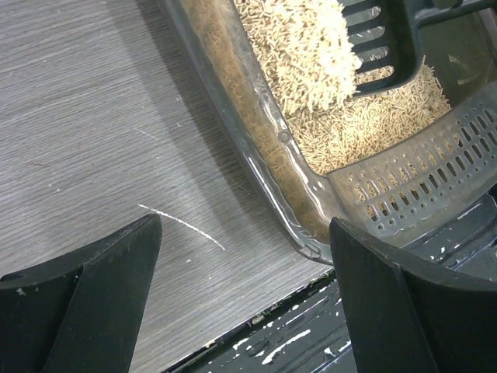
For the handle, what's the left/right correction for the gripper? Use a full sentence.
Seen from the wrist camera, the handle is offset from the fingertips by 126 millimeters right.
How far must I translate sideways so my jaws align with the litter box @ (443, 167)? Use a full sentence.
In the left-right direction, the litter box is displaced from the claw by 151 millimeters right.
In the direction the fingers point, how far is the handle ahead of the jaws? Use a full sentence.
The remaining forward travel before the fingers are even with the handle is 143 millimeters.
